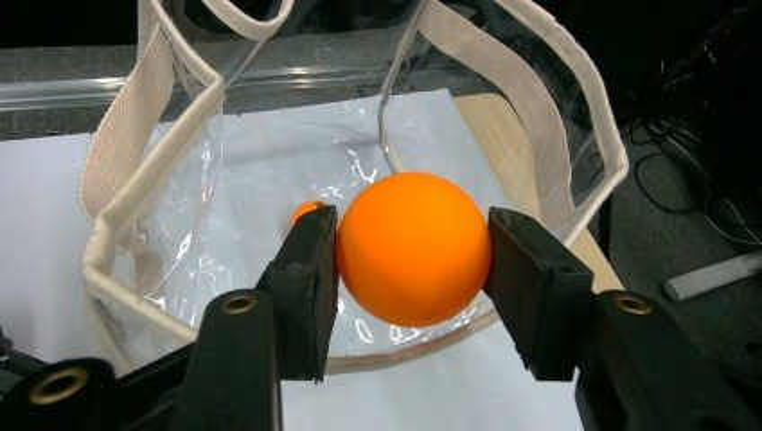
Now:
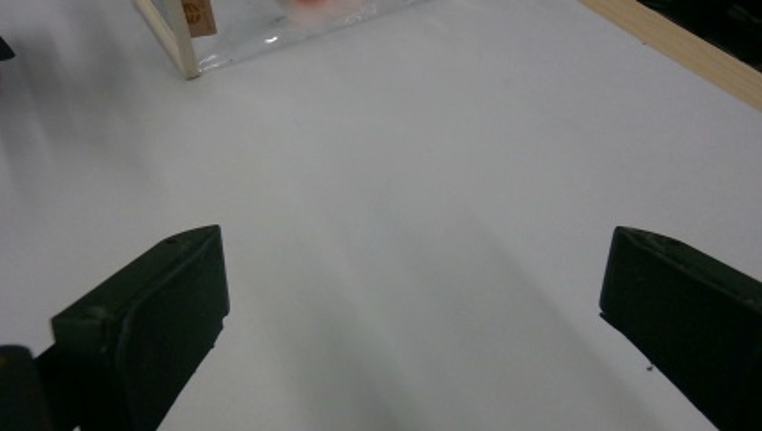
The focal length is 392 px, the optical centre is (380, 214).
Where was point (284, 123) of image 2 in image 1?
out of view
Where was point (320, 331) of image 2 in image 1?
out of view
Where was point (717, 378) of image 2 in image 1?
on the gripper
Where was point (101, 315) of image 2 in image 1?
on the gripper
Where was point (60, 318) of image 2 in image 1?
on the gripper
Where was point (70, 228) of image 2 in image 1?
out of view
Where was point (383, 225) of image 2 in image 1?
out of view
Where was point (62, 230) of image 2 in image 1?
out of view
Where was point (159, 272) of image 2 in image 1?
on the gripper
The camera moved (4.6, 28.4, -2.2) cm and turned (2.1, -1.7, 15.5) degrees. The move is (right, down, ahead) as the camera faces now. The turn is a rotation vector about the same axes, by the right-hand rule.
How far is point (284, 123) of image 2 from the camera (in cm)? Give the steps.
Same point in image 1: out of view, so can't triangulate
Depth ~ 26.3 cm
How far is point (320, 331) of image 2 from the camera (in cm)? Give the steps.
Same point in image 1: out of view, so can't triangulate
Depth ~ 19.2 cm
